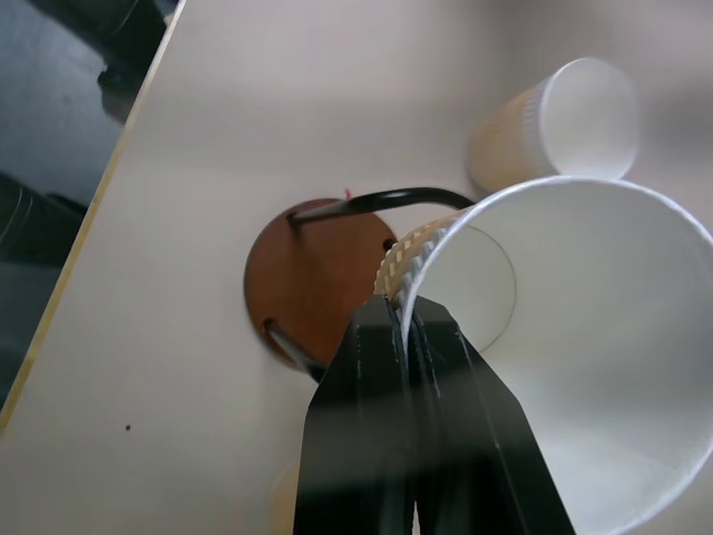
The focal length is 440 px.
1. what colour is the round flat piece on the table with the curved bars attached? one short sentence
It's reddish brown.
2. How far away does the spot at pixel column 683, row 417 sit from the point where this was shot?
~91mm
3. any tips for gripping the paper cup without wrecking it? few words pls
Pinch the rim lightly, don't crush it.
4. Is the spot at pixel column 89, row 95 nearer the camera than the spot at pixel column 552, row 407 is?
no
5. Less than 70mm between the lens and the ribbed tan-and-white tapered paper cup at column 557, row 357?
no
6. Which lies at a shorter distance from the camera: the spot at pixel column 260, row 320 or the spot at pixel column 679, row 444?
the spot at pixel column 679, row 444
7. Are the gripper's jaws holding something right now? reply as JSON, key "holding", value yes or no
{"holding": "yes"}
